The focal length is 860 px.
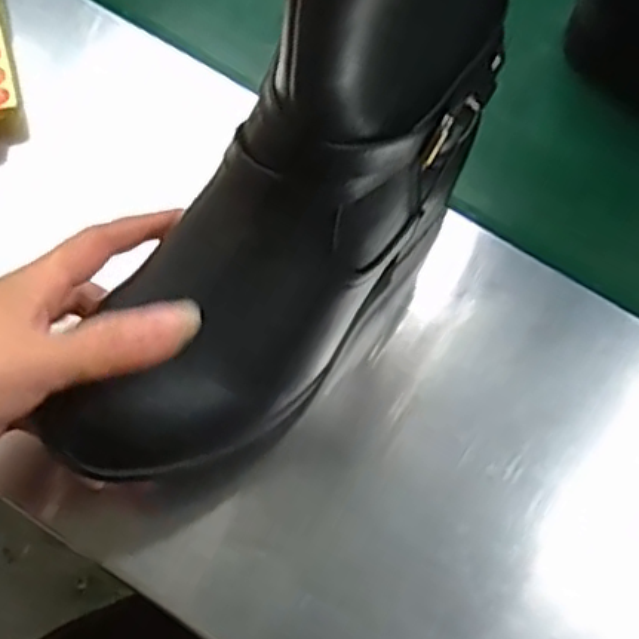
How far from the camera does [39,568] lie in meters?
1.12

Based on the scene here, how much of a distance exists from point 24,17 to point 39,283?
1.744 feet

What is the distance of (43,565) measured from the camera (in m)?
1.12

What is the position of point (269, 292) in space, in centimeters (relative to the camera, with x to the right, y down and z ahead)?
(-2.1, -0.9, 34.9)

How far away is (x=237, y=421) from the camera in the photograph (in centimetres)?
36.7

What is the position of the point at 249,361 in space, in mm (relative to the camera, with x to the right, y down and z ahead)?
(-29, 18, 357)

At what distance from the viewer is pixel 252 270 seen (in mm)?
343

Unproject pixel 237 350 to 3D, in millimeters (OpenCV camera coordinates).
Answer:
(-34, 14, 352)

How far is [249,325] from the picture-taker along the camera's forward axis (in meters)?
0.35

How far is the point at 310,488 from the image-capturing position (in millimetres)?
686

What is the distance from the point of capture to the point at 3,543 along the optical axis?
3.654 ft

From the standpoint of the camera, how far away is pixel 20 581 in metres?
1.11

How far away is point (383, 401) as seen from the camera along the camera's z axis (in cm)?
68.4

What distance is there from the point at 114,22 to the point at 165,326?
1.970 feet

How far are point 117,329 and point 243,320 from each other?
0.06 metres

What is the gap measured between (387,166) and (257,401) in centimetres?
11.1
